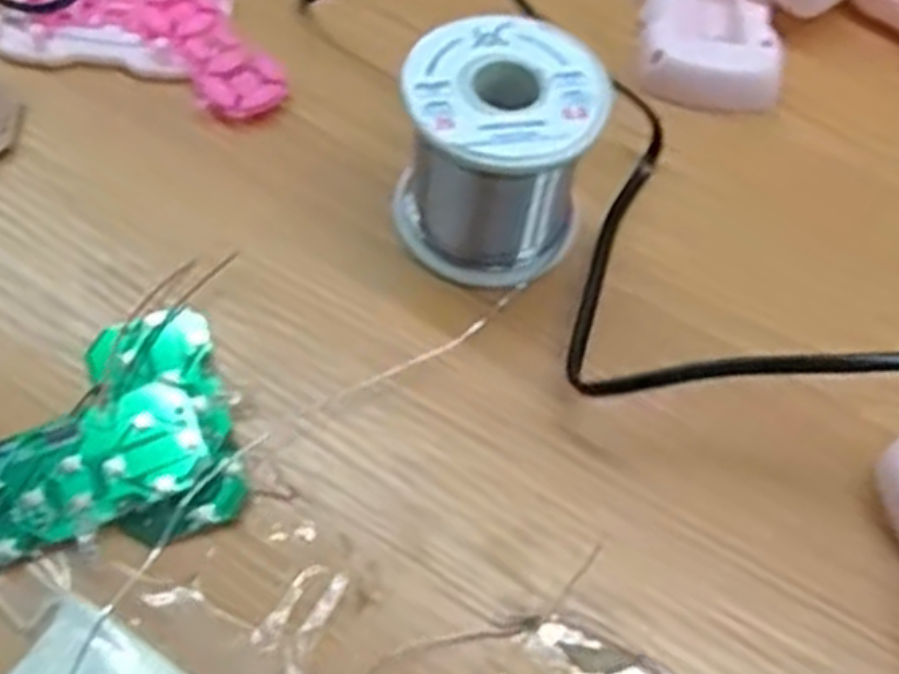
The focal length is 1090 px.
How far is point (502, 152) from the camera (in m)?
0.326
